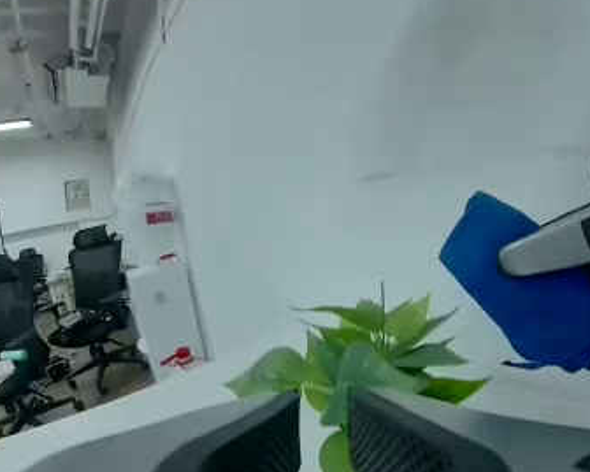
Please tell me the depth of the surface at (x=476, y=85) as seen from the camera. (in cm) Reply in plain English.
I'd estimate 29.1cm.
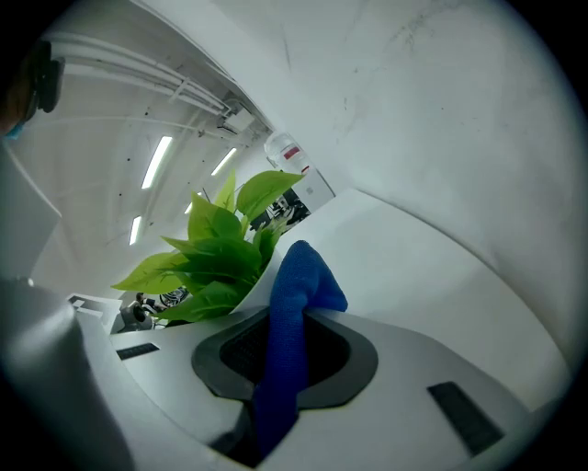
Please tell me the depth of the surface at (x=175, y=181) as seen from the camera. (in cm) Reply in plain English.
I'd estimate 343.6cm.
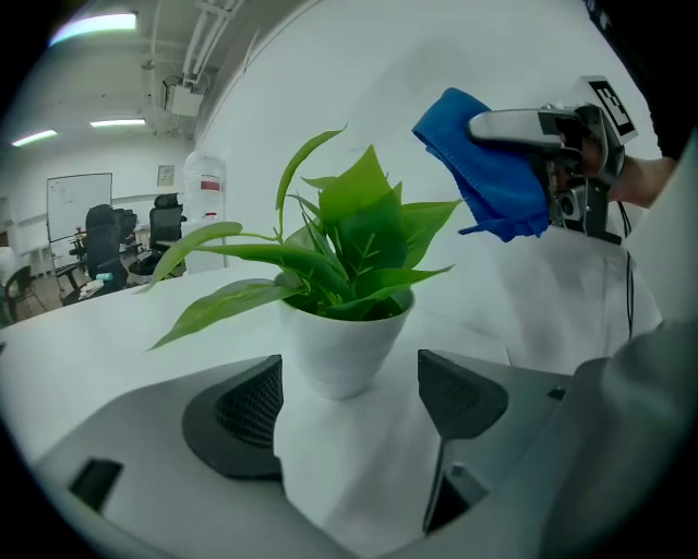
Please tell me the depth of the surface at (x=239, y=187) as seen from the camera. (in cm) Reply in plain English.
I'd estimate 74.4cm.
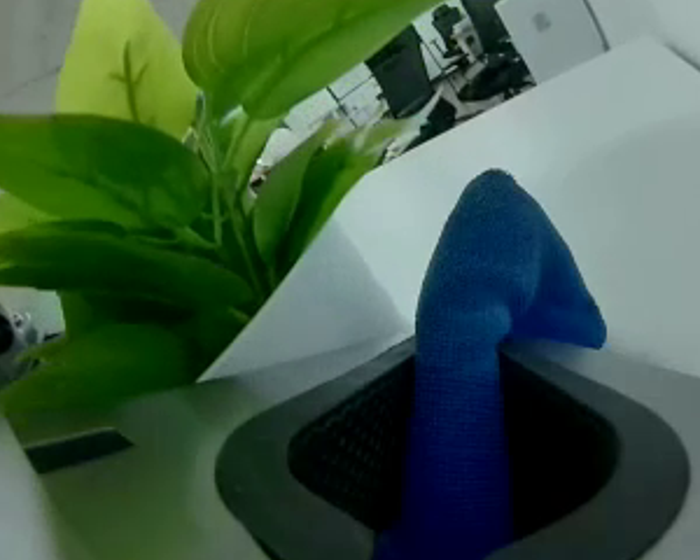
Please tell me the depth of the blue cloth at pixel (x=465, y=425) as seen from the camera. (in cm) Reply in plain English.
I'd estimate 8.7cm.
